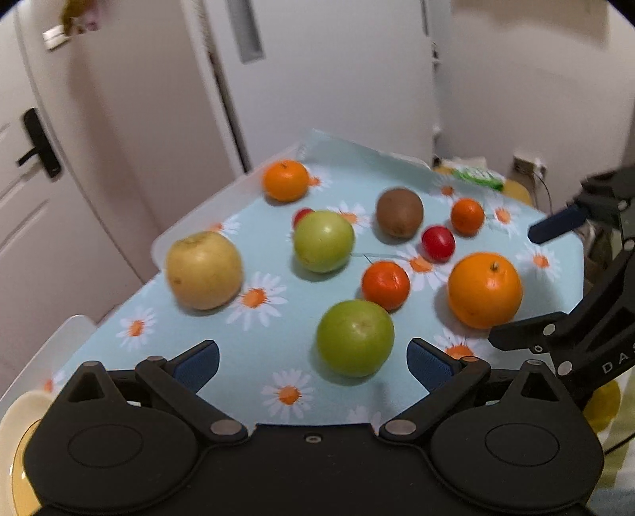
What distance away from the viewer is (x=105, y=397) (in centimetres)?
6.4

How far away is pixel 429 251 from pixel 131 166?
102.5 centimetres

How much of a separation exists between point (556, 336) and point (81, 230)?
4.170ft

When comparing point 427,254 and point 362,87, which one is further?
point 362,87

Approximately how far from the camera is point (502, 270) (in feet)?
0.596

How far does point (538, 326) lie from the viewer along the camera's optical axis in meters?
0.118

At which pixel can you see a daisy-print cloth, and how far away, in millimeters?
(245,349), 233 millimeters

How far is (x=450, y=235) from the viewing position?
0.835 ft

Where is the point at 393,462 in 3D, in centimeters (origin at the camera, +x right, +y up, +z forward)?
(1.6, -3.8, 5.0)

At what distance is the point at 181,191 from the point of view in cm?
65.8

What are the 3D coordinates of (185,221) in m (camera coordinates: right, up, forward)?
(-0.150, 0.062, 0.322)

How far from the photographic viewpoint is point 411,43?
2.263 feet

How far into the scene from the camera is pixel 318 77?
0.473 meters

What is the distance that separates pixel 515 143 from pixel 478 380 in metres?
1.394

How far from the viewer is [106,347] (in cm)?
25.2

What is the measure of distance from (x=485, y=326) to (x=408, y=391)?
73mm

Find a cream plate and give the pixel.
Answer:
[24,428]

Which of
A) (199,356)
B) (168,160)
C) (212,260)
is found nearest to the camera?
(199,356)

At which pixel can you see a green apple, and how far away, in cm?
(355, 337), 17.5 cm

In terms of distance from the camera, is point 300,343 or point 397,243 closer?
point 300,343
